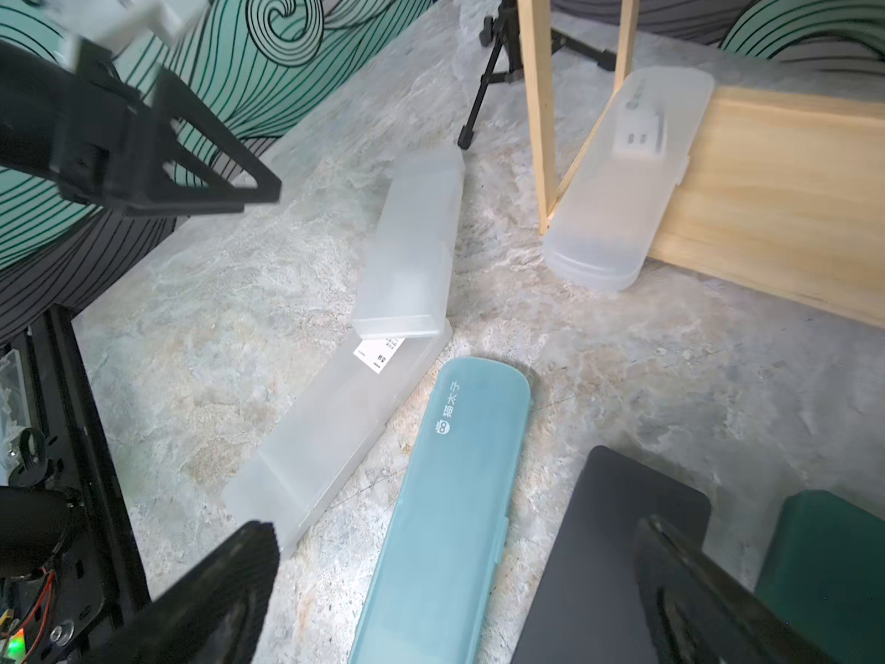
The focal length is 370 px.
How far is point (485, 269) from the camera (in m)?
0.337
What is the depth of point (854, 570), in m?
0.181
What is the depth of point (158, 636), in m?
0.064
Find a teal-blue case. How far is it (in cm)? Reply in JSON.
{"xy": [444, 545], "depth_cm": 24.0}
